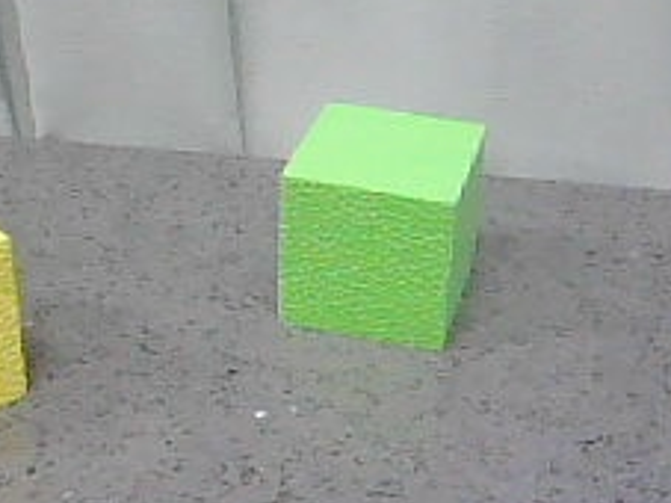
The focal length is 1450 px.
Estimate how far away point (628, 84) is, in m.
0.604
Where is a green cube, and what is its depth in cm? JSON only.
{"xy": [376, 184], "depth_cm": 48.4}
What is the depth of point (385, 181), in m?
0.487
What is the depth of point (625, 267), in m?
0.574
